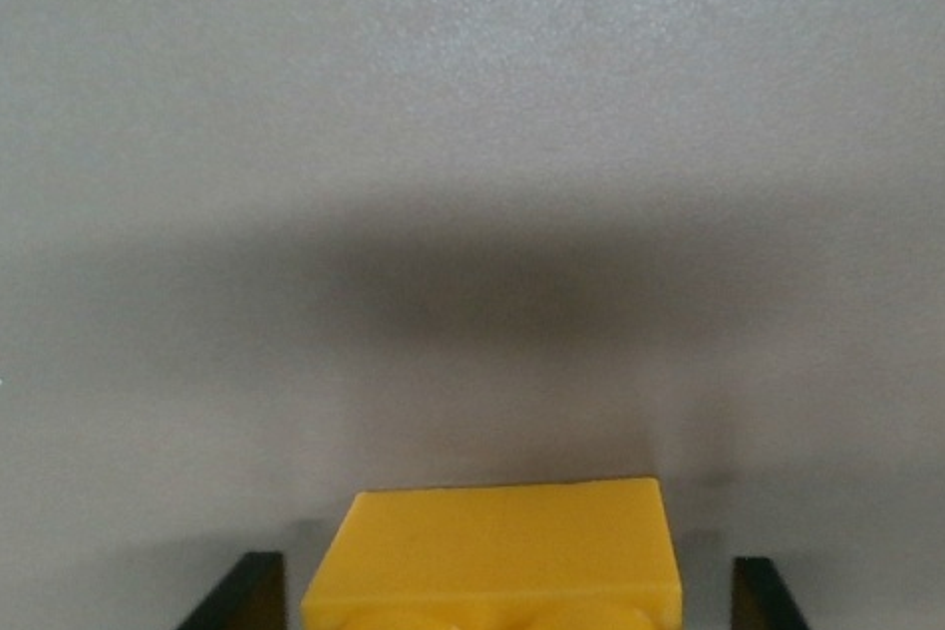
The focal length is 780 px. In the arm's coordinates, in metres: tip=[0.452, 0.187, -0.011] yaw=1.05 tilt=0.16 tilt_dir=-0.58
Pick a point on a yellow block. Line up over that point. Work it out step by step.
Yellow block: at (503, 617)
Going straight down, the gripper lands at: (511, 573)
Gap right in the image ≈ 0.003 m
Gap up in the image ≈ 0.023 m, after correcting for the viewing angle (in raw pixels, the point is below the landing spot)
Image right, in the arm's axes = (cos(yaw), sin(yaw)) = (cos(1.05), sin(1.05)) = (0.498, 0.867)
Image up, in the arm's axes = (-sin(yaw), cos(yaw)) = (-0.867, 0.498)
Move = gap right · image right + gap up · image up = 0.003 · (0.498, 0.867) + 0.023 · (-0.867, 0.498) = (-0.018, 0.014) m
Target = tip + move = (0.452, 0.187) + (-0.018, 0.014) = (0.434, 0.201) m
Length of the move = √((-0.018)² + 0.014²) = 0.023 m
Lined up already (within 0.02 m)? 0.023 ≥ 0.02, so no
